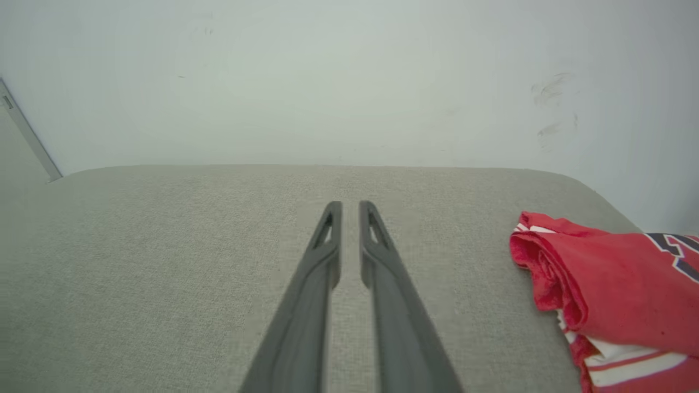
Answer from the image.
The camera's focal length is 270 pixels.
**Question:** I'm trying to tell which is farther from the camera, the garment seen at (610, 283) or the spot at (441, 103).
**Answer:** the spot at (441, 103)

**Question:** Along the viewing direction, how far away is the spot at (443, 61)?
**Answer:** 55.0 cm

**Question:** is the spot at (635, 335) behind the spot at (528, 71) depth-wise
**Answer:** no

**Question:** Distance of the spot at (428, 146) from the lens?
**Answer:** 64.4 cm

